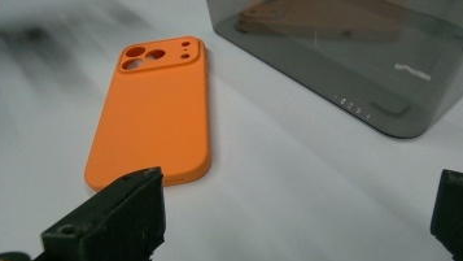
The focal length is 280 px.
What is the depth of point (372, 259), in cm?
13.5
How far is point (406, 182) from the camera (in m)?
0.159
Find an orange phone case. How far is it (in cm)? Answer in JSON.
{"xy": [152, 133], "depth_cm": 18.2}
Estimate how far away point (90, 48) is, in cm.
27.8
